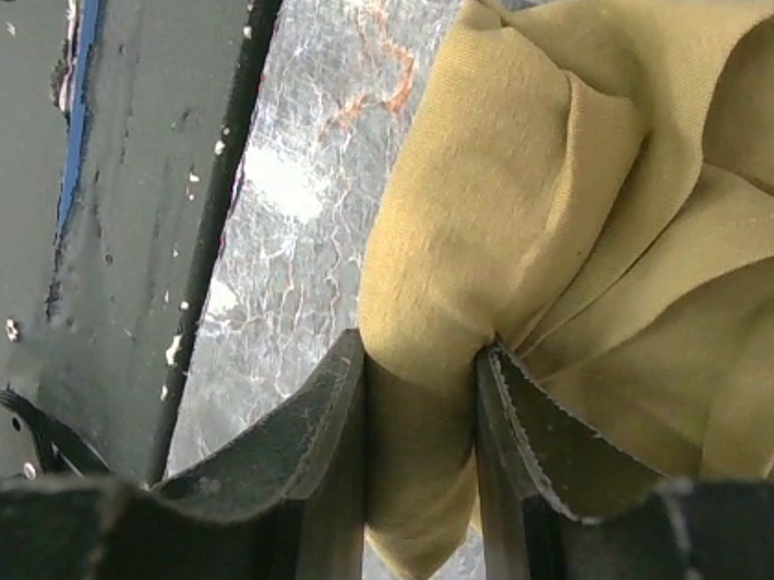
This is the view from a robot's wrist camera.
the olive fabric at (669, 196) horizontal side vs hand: Right.
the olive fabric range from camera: 119 mm.
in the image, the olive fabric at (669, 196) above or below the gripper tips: Above.
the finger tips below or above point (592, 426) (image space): Above.
